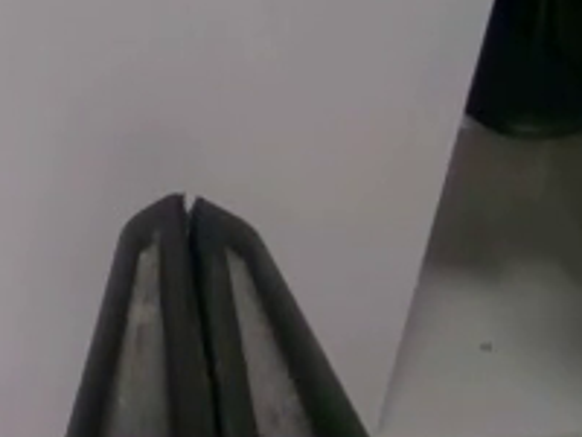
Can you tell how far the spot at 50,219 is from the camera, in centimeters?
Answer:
It's 40.2 cm away.
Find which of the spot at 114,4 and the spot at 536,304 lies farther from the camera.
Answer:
I think the spot at 536,304.
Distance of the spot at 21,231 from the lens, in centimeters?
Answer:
Estimated at 40.0 cm.
